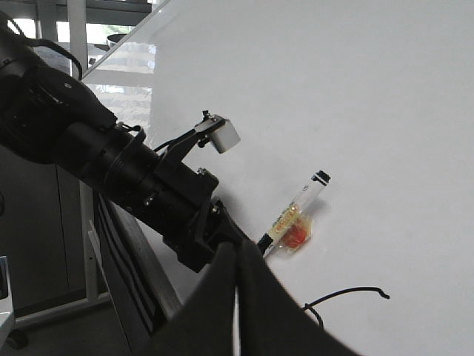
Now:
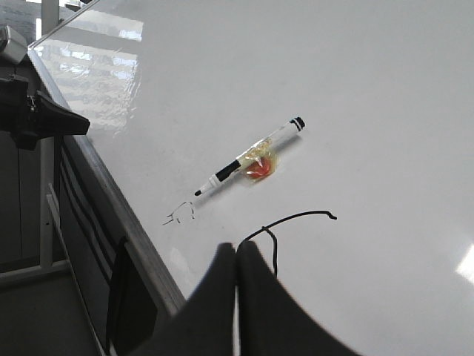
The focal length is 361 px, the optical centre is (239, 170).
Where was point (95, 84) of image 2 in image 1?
hidden
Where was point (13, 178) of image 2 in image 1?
[56, 218]
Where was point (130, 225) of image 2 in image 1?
[166, 295]
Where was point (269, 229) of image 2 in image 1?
[312, 307]
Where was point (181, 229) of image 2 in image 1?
hidden
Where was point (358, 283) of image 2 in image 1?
out of view
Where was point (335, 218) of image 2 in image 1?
[388, 297]
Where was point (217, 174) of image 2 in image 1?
hidden
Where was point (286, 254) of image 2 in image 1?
hidden
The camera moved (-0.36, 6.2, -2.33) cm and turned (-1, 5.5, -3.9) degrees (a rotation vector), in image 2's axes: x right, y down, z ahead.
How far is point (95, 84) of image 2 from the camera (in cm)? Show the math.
Match in image 1: hidden, so can't triangulate
Estimated depth ~ 65.7 cm
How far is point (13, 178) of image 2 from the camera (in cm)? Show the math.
Match in image 1: (56, 218)
Lens distortion: small
Without the rotation = (56, 218) rotated by (1, -5.5, 3.9) degrees = (8, 200)
Disparity in y = 200 - 178 = 22 px
Pixels from centre = 200 - 170 = 30 px
Depth = (focal length * move down - pixels from centre * move ahead) / disparity = (361 * 6.2 - 30 * (-2.33)) / 22 = (2238.2 - (-69.9)) / 22 = 2308.1 / 22 = 104.9 cm
